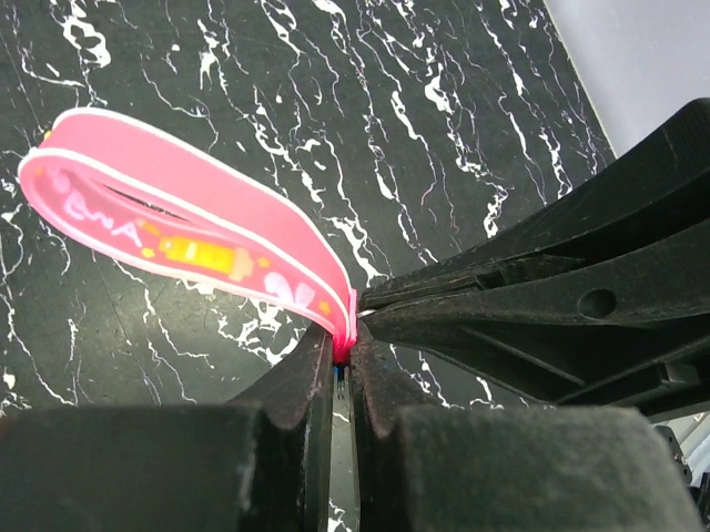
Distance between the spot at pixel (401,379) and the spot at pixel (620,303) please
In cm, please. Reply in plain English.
distance from the spot at pixel (401,379) to the spot at pixel (620,303) is roughly 6.4 cm
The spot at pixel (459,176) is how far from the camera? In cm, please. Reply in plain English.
In camera coordinates, the spot at pixel (459,176) has a depth of 44.5 cm.
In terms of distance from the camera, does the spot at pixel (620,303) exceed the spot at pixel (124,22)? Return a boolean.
false
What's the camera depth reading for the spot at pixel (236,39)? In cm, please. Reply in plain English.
The z-distance from the camera to the spot at pixel (236,39) is 37.6 cm.
